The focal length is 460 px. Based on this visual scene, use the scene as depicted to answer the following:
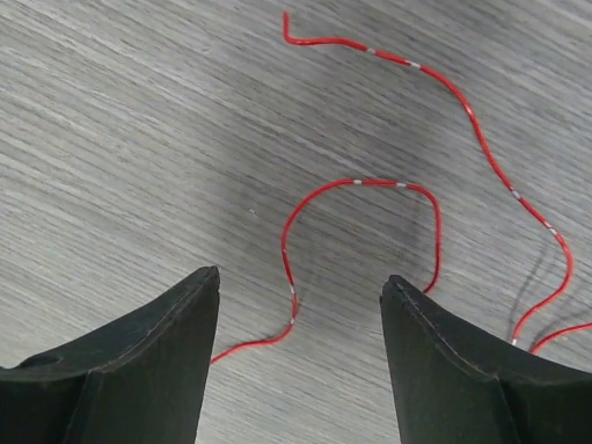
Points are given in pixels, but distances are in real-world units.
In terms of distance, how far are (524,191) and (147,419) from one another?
0.414 ft

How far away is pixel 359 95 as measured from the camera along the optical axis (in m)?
0.142

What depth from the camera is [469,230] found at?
15.0cm

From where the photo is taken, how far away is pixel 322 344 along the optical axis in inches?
6.73

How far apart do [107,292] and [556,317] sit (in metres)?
0.166

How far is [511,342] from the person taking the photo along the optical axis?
160 millimetres

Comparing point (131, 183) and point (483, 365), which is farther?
point (131, 183)

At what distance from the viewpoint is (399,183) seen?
14.6 centimetres

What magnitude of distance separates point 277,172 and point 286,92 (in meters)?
0.026

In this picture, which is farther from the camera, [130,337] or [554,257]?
[554,257]

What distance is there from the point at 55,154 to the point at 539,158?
16.3 cm

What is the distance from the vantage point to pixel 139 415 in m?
0.081

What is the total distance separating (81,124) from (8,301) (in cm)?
8.3

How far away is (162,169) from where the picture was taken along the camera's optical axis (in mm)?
158

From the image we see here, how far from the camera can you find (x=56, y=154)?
0.162m

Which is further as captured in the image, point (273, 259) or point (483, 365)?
point (273, 259)

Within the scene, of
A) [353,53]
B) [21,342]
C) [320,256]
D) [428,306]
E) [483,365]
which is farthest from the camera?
[21,342]

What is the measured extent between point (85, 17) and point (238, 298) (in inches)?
4.20

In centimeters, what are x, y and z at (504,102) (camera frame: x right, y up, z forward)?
(6.4, 3.6, 13.7)

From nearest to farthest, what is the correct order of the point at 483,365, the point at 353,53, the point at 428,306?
the point at 483,365, the point at 428,306, the point at 353,53

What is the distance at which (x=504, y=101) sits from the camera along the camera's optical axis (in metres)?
0.136

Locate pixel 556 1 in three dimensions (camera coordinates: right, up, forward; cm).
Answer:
(7.4, 6.2, 12.7)

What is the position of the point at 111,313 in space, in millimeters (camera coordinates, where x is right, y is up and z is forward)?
(-73, -36, 179)
